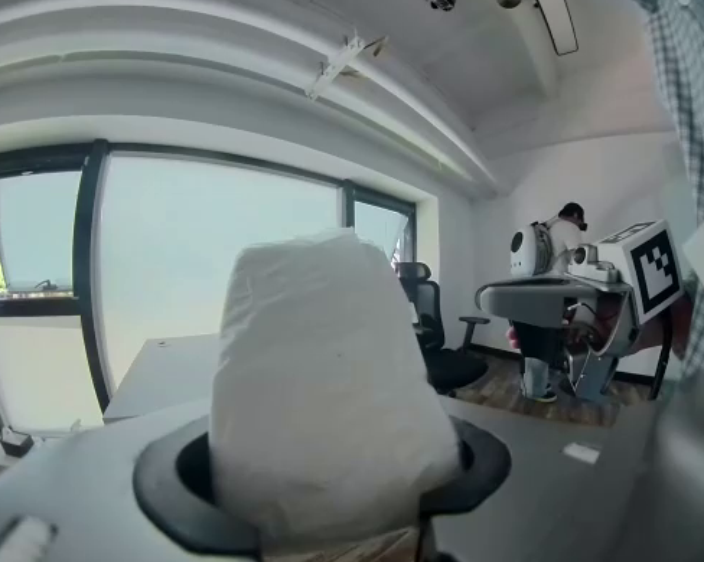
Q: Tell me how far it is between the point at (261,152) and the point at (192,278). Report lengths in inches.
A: Somewhere around 35.2 in.
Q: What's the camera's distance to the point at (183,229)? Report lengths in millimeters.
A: The point at (183,229) sits about 1051 mm away.
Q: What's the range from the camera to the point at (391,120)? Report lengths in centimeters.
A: 121.3 cm, roughly.
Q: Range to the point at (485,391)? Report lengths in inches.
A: Roughly 70.7 in.
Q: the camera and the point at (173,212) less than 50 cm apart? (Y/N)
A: N
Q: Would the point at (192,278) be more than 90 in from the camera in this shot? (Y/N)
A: N
